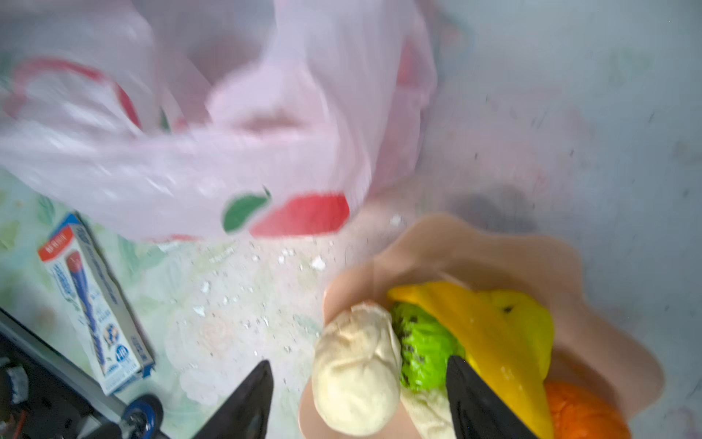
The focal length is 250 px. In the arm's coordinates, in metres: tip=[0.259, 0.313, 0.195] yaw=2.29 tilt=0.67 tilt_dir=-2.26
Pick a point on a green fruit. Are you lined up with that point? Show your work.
Green fruit: pixel (427, 342)
Spot straight below the gripper: (367, 333)
Offset right in the picture ~ 0.042 m
Offset up in the picture ~ -0.009 m
Picture right, in the arm's axes = (cos(yaw), sin(yaw)) = (cos(2.29), sin(2.29)) = (-0.659, 0.752)
Picture up, in the arm's axes = (-sin(yaw), cos(yaw)) = (-0.752, -0.659)
Move = offset right * picture right + offset up * picture up = 0.042 * (-0.659, 0.752) + (-0.009) * (-0.752, -0.659) = (-0.021, 0.038) m
New position = tip + move = (0.259, 0.313) + (-0.021, 0.038) = (0.238, 0.351) m
Distance to move = sqrt((-0.021)**2 + 0.038**2) = 0.043 m
Lined up (within 0.02 m)? 0.043 >= 0.02, so no
